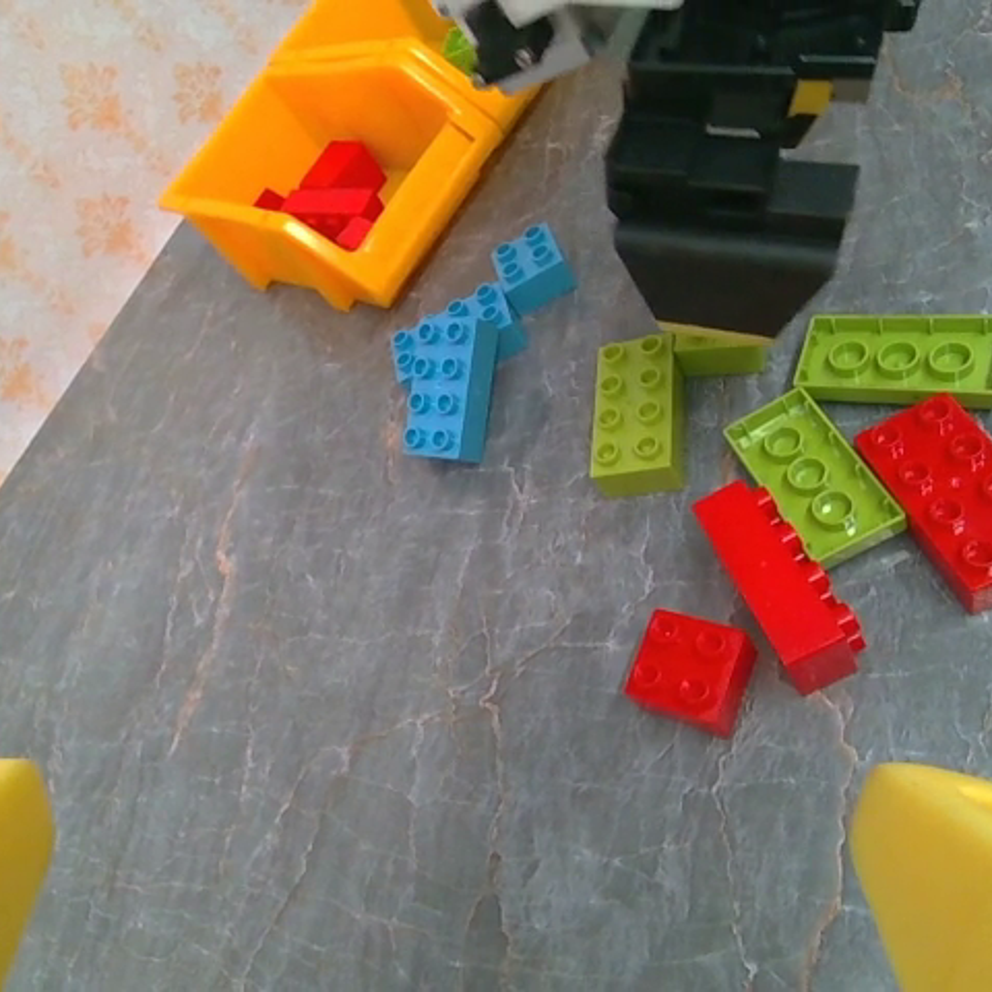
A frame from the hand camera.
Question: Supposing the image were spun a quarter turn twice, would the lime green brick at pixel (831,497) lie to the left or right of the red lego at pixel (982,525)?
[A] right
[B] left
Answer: A

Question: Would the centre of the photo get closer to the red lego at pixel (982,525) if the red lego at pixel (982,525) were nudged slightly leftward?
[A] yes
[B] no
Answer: A

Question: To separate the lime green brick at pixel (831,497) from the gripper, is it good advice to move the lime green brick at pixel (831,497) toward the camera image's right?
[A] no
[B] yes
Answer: B

